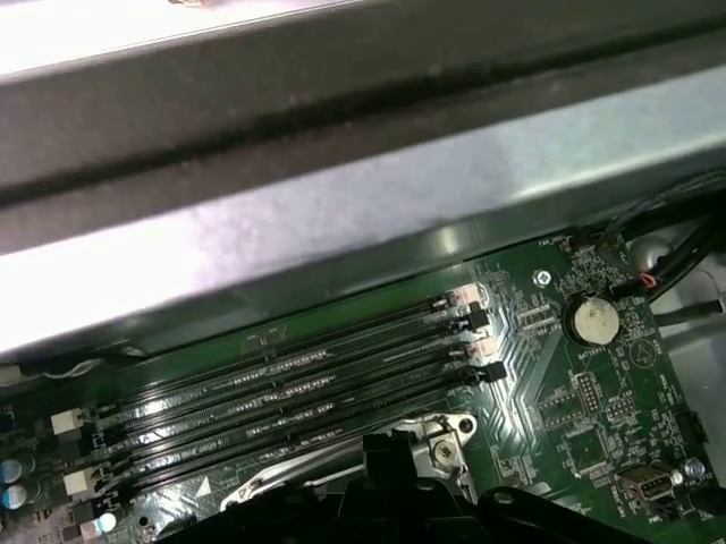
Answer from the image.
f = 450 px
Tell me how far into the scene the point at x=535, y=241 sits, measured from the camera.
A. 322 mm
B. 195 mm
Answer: B. 195 mm
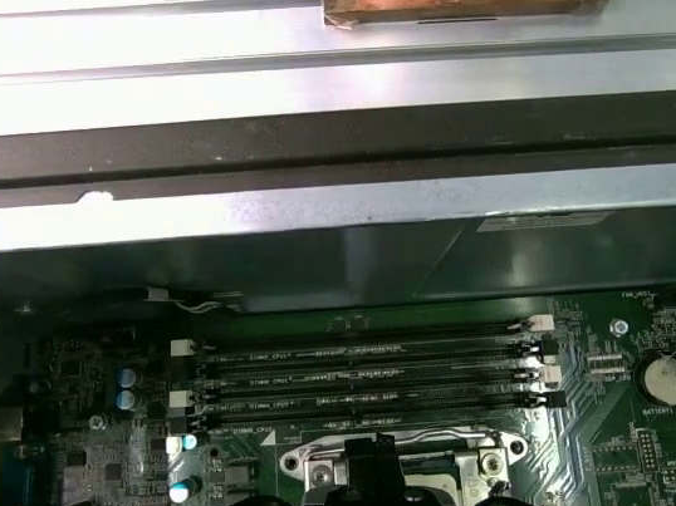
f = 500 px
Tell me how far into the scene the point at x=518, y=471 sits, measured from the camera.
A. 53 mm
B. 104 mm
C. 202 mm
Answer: C. 202 mm
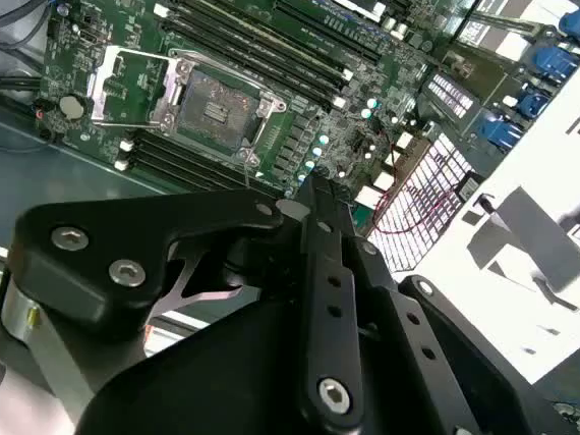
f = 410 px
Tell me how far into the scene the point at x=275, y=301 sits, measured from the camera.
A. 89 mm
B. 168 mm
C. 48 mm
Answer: A. 89 mm
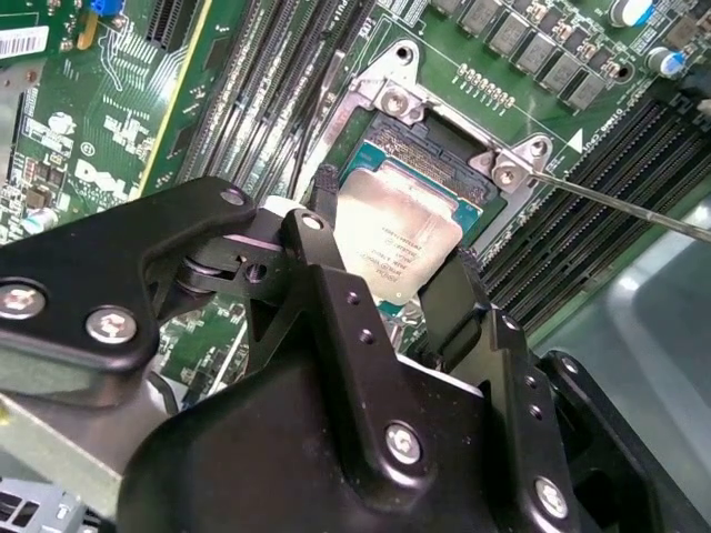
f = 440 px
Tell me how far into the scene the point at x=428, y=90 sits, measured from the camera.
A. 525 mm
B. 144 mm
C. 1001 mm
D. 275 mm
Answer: B. 144 mm
